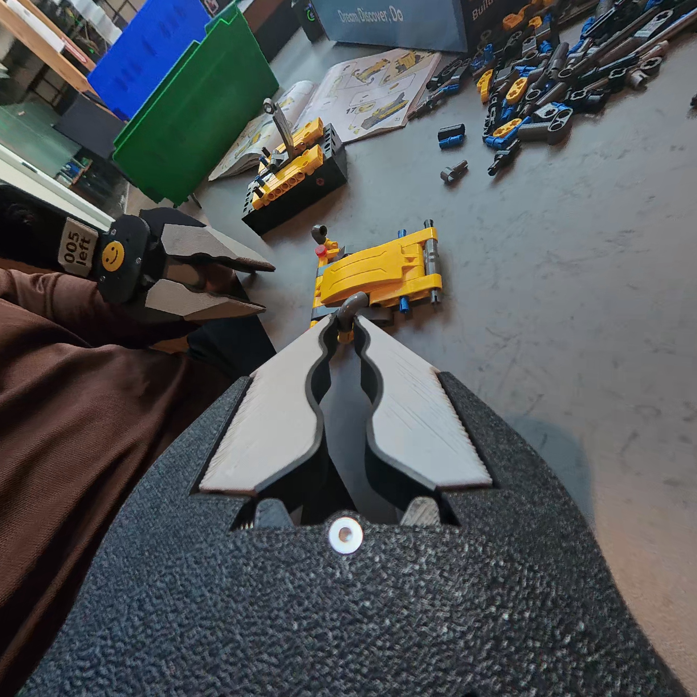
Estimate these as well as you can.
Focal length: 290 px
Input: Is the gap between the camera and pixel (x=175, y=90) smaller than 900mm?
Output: yes
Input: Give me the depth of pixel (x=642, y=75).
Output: 141mm
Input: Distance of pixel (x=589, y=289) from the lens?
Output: 119mm
